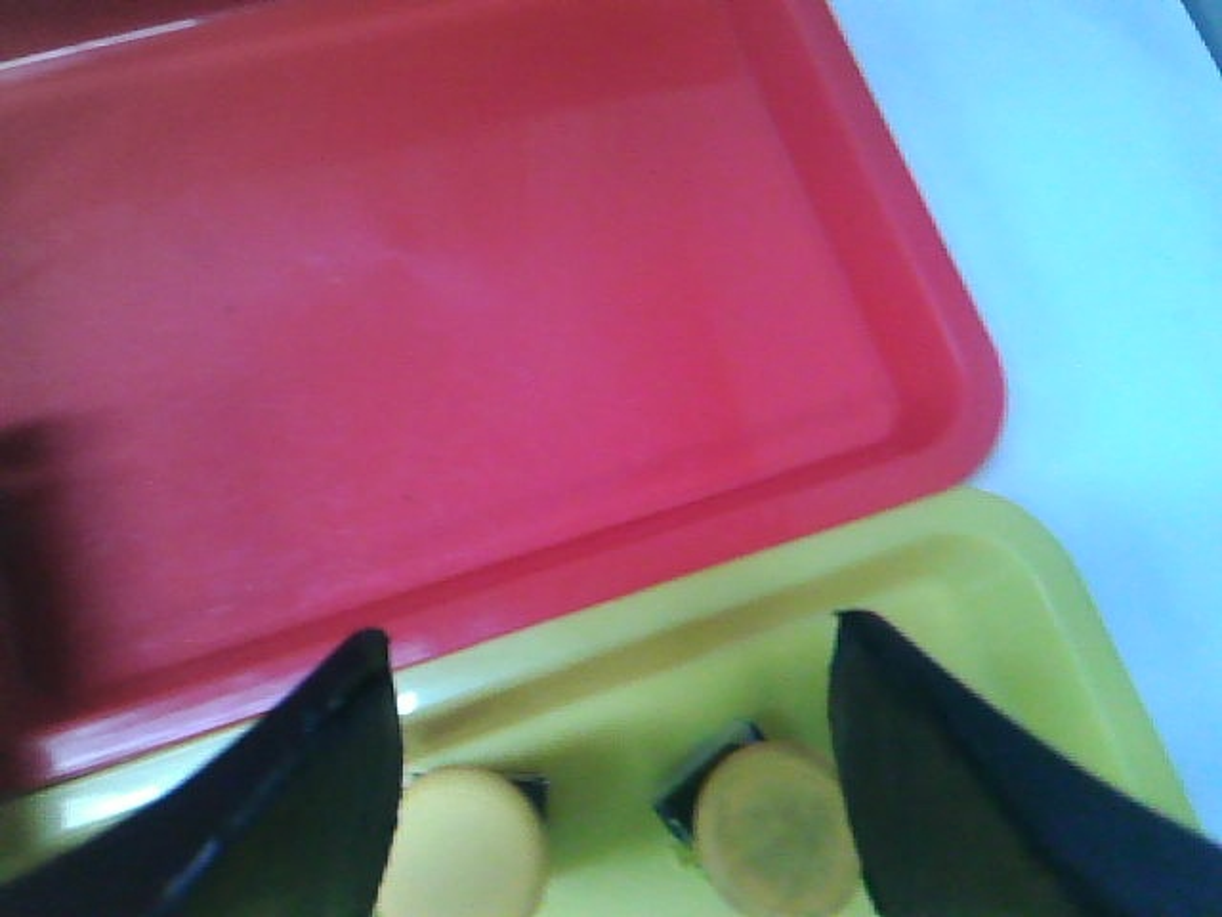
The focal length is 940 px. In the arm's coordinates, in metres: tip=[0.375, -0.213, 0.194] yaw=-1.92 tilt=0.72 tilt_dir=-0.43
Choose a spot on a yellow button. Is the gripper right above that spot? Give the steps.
Yellow button: at (774, 841)
Going straight down, the gripper lands at: (585, 749)
Error right in the image: about 0.039 m
Error up in the image: about -0.021 m
Image right, in the arm's axes = (cos(yaw), sin(yaw)) = (cos(-1.92), sin(-1.92)) = (-0.342, -0.940)
Image up, in the arm's axes = (-sin(yaw), cos(yaw)) = (0.940, -0.342)
Move = error right * image right + error up * image up = 0.039 * (-0.342, -0.940) + (-0.021) * (0.940, -0.342) = (-0.033, -0.029) m
Goal = tip + move = (0.375, -0.213) + (-0.033, -0.029) = (0.342, -0.242) m
Length of the move = sqrt((-0.033)^2 + (-0.029)^2) = 0.044 m
Lined up (within 0.02 m)? 0.044 >= 0.02, so no
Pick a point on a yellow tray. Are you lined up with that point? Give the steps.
Yellow tray: at (596, 698)
Going straight down, the gripper lands at: (585, 749)
Error right in the image: about 0.003 m
Error up in the image: about 0.015 m
Image right, in the arm's axes = (cos(yaw), sin(yaw)) = (cos(-1.92), sin(-1.92)) = (-0.342, -0.940)
Image up, in the arm's axes = (-sin(yaw), cos(yaw)) = (0.940, -0.342)
Move = error right * image right + error up * image up = 0.003 * (-0.342, -0.940) + 0.015 * (0.940, -0.342) = (0.013, -0.008) m
Goal = tip + move = (0.375, -0.213) + (0.013, -0.008) = (0.388, -0.221) m
Length of the move = sqrt(0.013^2 + (-0.008)^2) = 0.015 m
Lined up (within 0.02 m)? 0.015 < 0.02, so yes
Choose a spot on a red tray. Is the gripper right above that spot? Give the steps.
Red tray: at (455, 323)
Going straight down, the gripper lands at: (585, 749)
Error right in the image: about -0.044 m
Error up in the image: about 0.136 m
Image right, in the arm's axes = (cos(yaw), sin(yaw)) = (cos(-1.92), sin(-1.92)) = (-0.342, -0.940)
Image up, in the arm's axes = (-sin(yaw), cos(yaw)) = (0.940, -0.342)
Move = error right * image right + error up * image up = -0.044 * (-0.342, -0.940) + 0.136 * (0.940, -0.342) = (0.143, -0.005) m
Goal = tip + move = (0.375, -0.213) + (0.143, -0.005) = (0.518, -0.218) m
Length of the move = sqrt(0.143^2 + (-0.005)^2) = 0.143 m
Lined up (within 0.02 m)? 0.143 >= 0.02, so no
